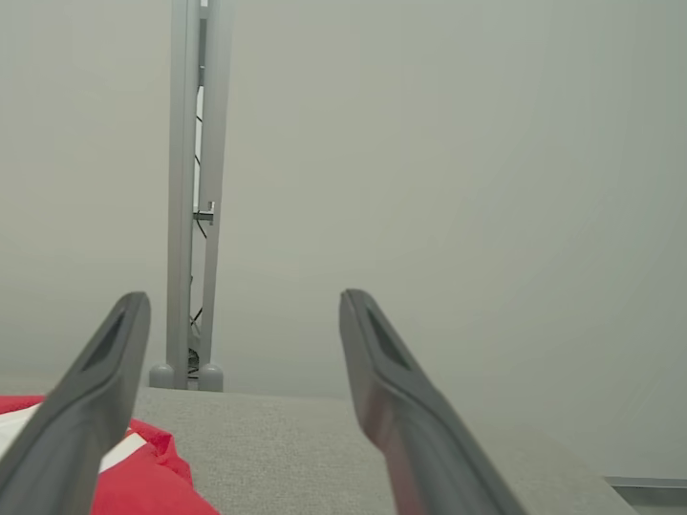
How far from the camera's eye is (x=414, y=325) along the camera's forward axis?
743 mm

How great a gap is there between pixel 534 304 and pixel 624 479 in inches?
14.55

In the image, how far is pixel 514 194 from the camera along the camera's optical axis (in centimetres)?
71.9

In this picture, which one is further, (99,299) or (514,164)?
(514,164)

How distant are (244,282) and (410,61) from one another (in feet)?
1.222

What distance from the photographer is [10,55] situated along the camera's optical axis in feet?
1.740

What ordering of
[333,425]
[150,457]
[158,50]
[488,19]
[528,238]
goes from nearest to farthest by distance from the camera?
[150,457], [333,425], [158,50], [488,19], [528,238]

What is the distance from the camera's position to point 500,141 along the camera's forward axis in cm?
69.6

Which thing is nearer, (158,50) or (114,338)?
(114,338)

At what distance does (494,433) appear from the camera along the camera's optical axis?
1.505 ft

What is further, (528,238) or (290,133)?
(528,238)

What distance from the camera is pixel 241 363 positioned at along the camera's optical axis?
2.343 ft

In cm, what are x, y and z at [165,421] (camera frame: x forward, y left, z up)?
(36.8, 14.6, -13.7)

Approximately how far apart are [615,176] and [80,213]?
74.4 centimetres

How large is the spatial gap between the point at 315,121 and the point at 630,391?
2.121ft

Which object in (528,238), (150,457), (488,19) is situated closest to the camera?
(150,457)

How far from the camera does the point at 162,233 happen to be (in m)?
0.634

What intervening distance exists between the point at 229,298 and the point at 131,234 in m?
0.172

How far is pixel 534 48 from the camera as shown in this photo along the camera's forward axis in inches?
26.53

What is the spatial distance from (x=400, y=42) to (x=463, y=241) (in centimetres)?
28.4

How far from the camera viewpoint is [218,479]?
31.4 cm

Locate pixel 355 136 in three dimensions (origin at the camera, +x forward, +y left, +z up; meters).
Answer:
(0.659, -0.014, 0.164)

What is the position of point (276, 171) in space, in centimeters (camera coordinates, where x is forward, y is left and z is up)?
(65.1, 9.3, 11.9)
